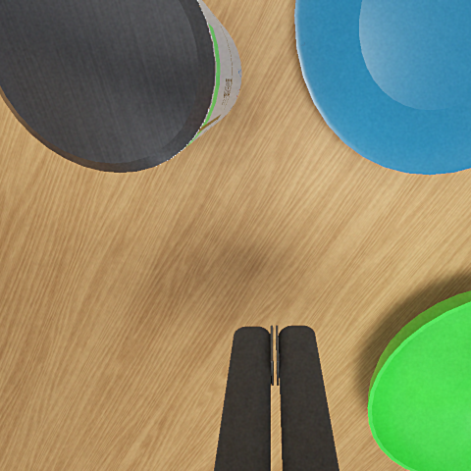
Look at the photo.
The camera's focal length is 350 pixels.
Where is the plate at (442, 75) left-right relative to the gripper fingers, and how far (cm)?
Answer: right: 10.2 cm
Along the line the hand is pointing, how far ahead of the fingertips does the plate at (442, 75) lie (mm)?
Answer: 131 mm
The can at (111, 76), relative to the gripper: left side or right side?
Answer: left
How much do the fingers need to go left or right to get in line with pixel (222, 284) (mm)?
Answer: left: 39 mm
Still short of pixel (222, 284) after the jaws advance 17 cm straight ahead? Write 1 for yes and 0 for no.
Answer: 0
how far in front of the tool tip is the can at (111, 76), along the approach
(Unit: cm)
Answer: 1.2 cm
